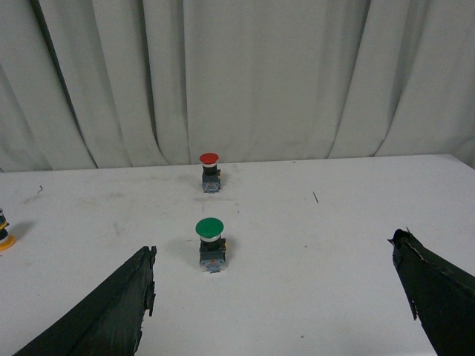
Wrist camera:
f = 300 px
Judged by distance to the camera, the green button at x=210, y=228 versus the red-capped button at x=208, y=159 is closer.
In image terms, the vertical direction the green button at x=210, y=228 must move to reach the red-capped button at x=208, y=159 is up.
